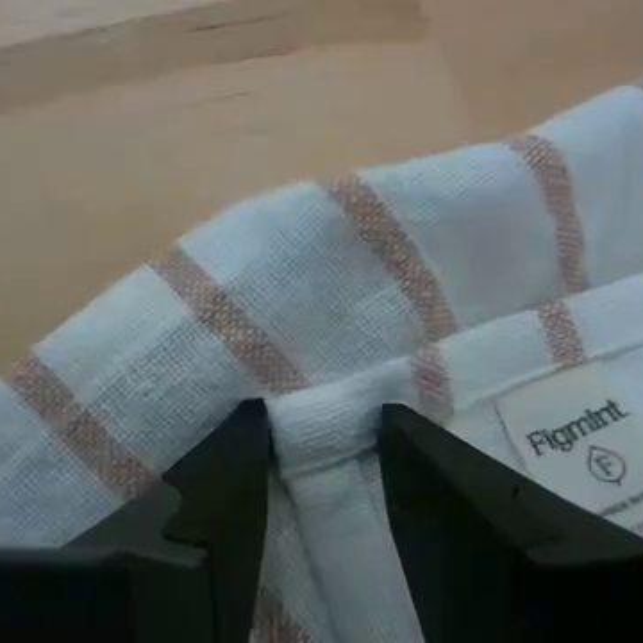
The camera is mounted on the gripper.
Suppose two grippers wait at opposite side edges of the image. Which one, left or right, has the shorter reach to the small tag at pixel 599,458?

Right.

Pushing the small tag at pixel 599,458 leftward: does that bring it nearer the image centre?

Yes.

A crop window starts centred on the image; to bring it closer to the striped cloth at pixel 615,240, should it slide right or left?

Right.

